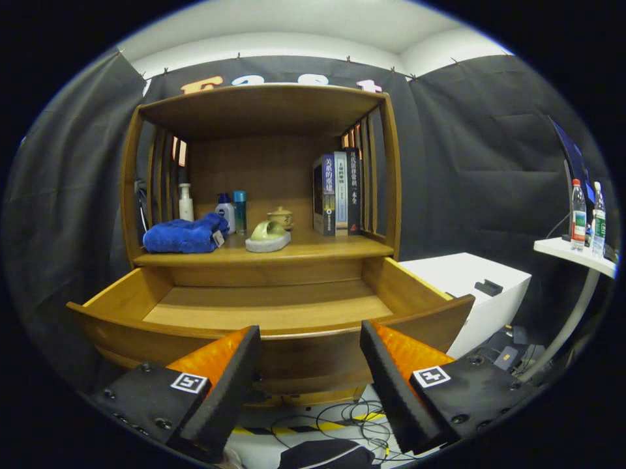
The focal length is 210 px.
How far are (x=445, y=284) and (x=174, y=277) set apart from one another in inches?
28.63

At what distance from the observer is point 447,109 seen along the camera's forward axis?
0.963 meters

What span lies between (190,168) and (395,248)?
696 millimetres

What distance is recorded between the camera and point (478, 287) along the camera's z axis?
436mm

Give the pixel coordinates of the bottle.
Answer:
[578, 215]

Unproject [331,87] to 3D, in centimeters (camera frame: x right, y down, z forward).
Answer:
(4.0, -35.5, 34.2)

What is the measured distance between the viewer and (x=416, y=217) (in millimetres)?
1225

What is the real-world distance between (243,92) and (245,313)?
517mm

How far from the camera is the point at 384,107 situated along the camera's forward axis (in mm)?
374

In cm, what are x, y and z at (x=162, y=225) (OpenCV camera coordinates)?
(-33.3, -2.6, 38.6)

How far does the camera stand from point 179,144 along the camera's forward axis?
0.521m

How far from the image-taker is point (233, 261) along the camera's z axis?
0.355 metres

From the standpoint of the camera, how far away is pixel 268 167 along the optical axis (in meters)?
0.679

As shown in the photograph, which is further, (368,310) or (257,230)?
(257,230)

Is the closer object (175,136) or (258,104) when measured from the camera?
(258,104)

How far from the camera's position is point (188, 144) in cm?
58.8

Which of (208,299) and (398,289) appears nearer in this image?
(398,289)

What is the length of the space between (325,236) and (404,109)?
4.217 ft

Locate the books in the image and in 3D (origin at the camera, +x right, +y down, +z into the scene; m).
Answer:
(336, 194), at (0.061, -0.121, 0.548)
